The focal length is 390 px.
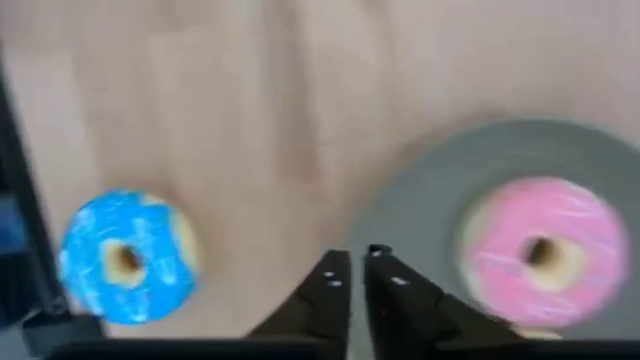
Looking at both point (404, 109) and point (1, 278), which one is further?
point (1, 278)

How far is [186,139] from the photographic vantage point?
0.762 ft

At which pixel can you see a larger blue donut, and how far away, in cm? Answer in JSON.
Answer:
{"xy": [128, 257], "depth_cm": 22.4}

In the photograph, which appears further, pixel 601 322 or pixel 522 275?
pixel 601 322

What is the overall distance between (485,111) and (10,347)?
0.354 meters

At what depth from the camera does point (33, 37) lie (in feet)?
0.754

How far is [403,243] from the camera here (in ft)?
0.753

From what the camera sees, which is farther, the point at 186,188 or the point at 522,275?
the point at 186,188

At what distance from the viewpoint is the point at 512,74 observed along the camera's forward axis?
215mm

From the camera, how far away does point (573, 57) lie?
0.694ft

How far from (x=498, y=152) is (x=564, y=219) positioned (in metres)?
0.052

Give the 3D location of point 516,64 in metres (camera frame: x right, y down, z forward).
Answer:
(0.109, -0.064, 0.214)

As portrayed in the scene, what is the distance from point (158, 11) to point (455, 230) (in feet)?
0.707

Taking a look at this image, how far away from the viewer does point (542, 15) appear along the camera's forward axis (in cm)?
20.9

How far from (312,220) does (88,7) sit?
0.595 ft

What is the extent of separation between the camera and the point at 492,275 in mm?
196

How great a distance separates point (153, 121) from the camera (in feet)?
0.762

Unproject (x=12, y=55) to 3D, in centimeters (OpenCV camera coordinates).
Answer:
(-18.6, -7.6, 23.2)
